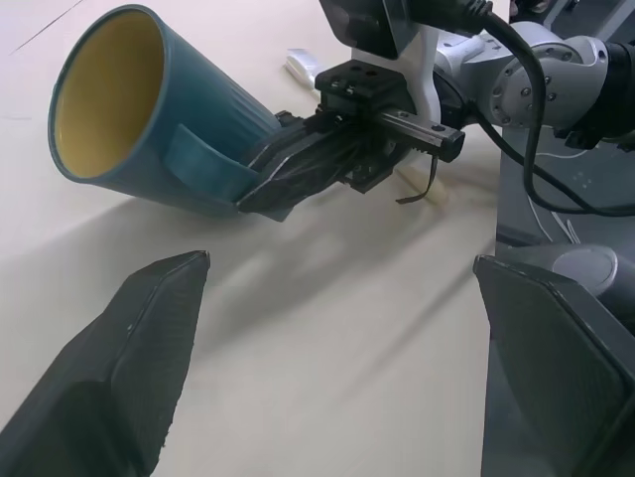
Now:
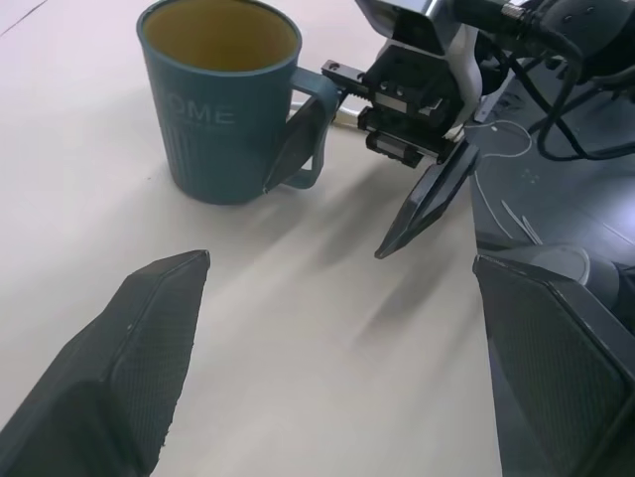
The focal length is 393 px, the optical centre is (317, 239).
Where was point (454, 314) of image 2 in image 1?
[462, 290]
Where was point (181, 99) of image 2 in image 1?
moved
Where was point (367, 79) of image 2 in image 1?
moved
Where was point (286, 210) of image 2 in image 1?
hidden
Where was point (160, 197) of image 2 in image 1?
hidden
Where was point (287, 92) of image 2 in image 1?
moved
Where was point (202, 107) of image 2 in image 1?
moved
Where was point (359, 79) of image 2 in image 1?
moved
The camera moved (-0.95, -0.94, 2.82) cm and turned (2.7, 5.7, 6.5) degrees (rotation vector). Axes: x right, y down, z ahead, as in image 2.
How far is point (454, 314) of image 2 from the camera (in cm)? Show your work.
Same point in image 1: (462, 290)
Lens distortion: small
Without the rotation = (462, 290) rotated by (-2.7, -5.7, -6.5) degrees = (426, 293)
Shift in x = 426 - 454 = -28 px
Pixels from centre = 426 - 317 = 109 px
Depth = (focal length · move right - pixels from centre · move ahead) / shift = (393 · (-0.95) - 109 · 2.82) / (-28) = (-373.35 - 307.38) / (-28) = -680.73 / (-28) = 24.3 cm
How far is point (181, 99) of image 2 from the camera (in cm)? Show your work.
Same point in image 1: it moved, so can't triangulate
Estimated depth ≈ 18.8 cm
